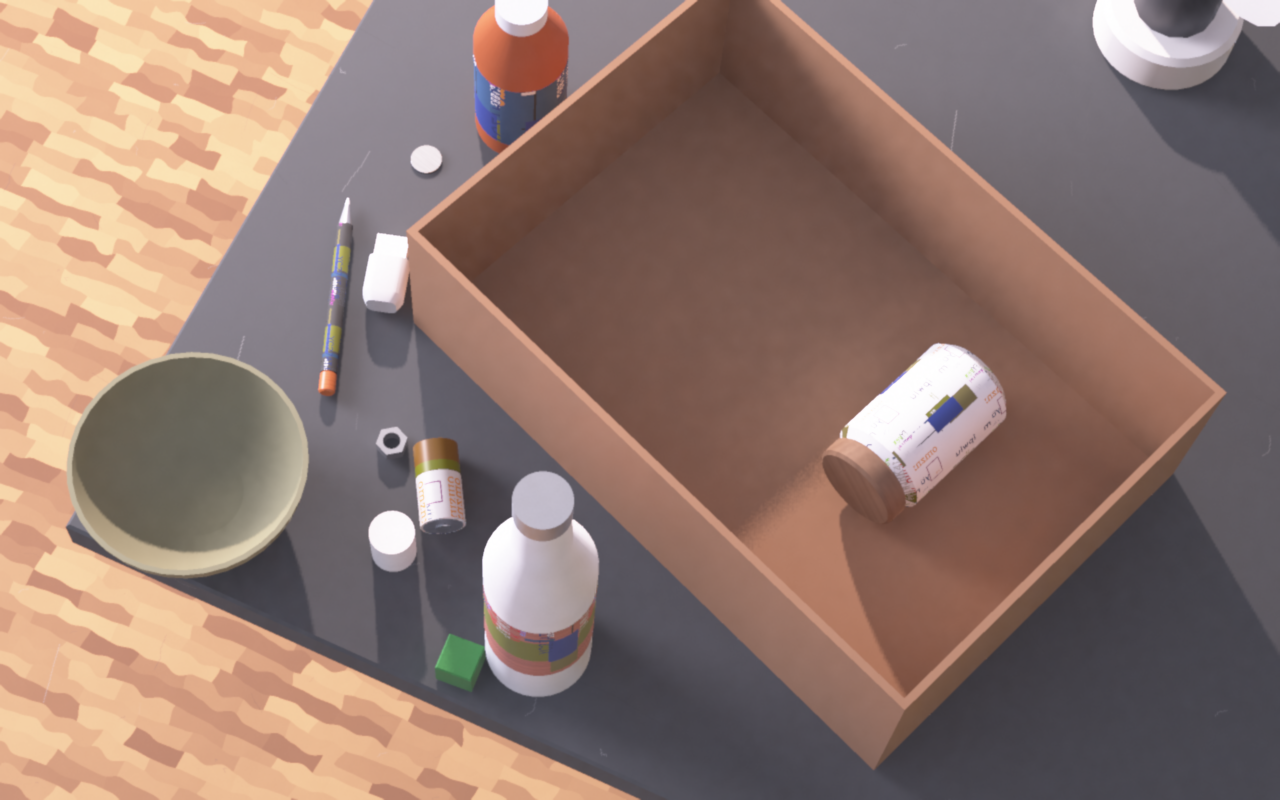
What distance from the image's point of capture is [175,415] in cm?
144.7

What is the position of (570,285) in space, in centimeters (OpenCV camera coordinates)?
(-4.2, -6.9, 150.4)

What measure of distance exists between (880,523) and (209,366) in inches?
15.67

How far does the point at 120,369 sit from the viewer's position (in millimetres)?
2431

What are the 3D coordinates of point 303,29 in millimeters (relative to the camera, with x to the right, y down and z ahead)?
(-350, -385, 2592)

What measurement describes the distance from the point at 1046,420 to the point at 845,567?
0.510 ft

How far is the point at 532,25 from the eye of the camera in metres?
1.43

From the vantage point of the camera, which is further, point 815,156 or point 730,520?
point 815,156

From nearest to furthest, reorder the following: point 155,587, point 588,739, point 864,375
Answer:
point 588,739 → point 864,375 → point 155,587

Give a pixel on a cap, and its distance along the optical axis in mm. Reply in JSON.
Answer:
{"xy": [392, 541], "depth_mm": 1405}

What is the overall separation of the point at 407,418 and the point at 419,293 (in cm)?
7.7

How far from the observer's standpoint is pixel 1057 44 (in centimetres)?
159.1

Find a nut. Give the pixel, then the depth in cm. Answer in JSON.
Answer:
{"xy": [391, 434], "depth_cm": 145.8}

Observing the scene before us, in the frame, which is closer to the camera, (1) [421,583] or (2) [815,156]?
(1) [421,583]

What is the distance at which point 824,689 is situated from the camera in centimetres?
136.7

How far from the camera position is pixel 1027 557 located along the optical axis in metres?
1.45

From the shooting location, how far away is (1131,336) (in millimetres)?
1396

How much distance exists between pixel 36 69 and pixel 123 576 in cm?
56.3

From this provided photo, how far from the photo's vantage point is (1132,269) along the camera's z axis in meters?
1.53
